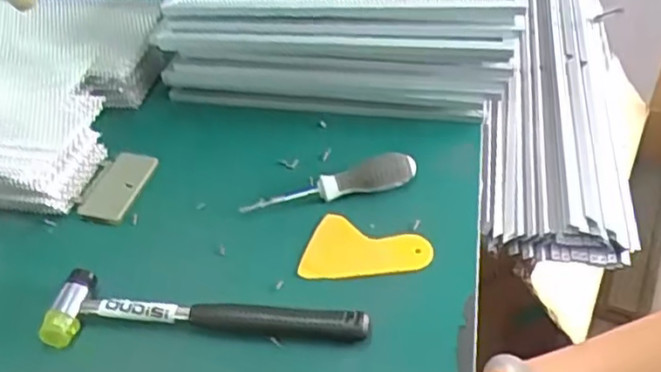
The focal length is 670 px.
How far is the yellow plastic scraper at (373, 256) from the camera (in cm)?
55.2
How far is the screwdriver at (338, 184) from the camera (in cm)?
59.6
